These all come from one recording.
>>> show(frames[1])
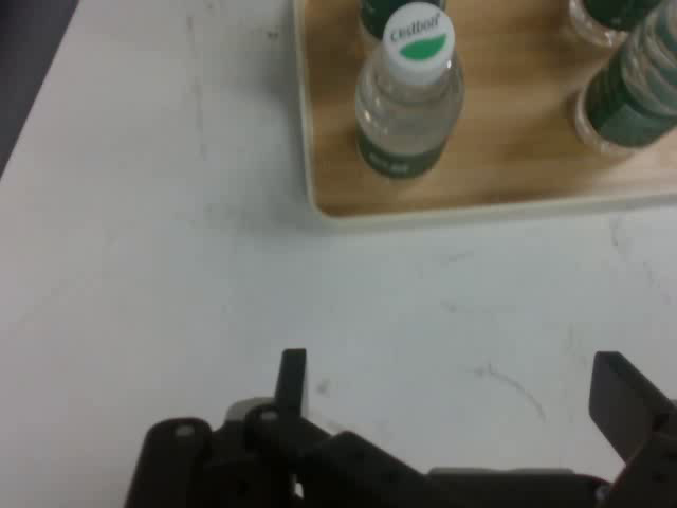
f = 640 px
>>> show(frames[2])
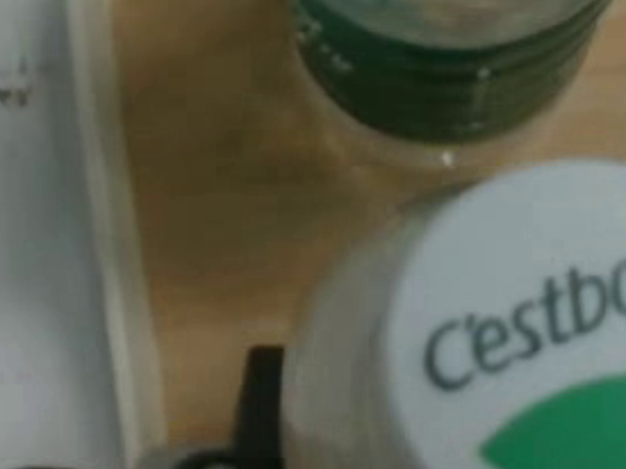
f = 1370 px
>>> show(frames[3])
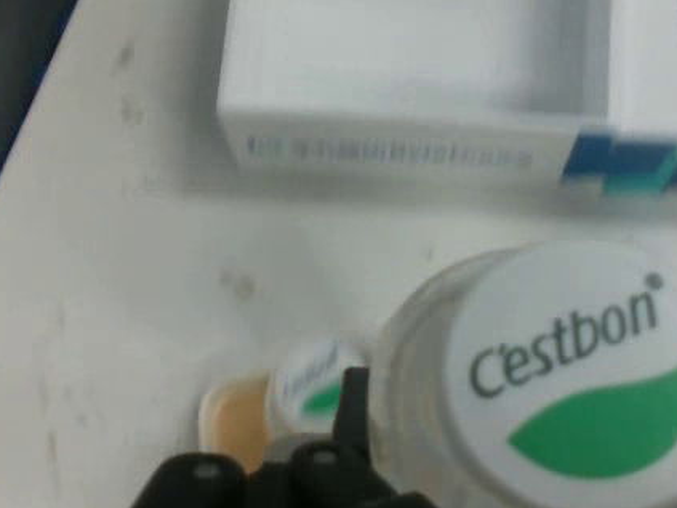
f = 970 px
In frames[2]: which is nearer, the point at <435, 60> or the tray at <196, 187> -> The point at <435, 60>
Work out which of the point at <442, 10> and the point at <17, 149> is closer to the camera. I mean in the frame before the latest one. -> The point at <442, 10>
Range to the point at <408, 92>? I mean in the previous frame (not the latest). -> 23.3 centimetres
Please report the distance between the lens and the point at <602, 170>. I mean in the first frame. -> 45.3 centimetres
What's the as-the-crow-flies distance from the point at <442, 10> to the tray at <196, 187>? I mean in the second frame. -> 11.7 centimetres
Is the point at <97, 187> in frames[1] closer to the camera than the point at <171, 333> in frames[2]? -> No
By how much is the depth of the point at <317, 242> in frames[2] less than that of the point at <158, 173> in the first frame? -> 17.3 centimetres
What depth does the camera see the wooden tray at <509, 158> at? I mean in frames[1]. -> 45.8 centimetres
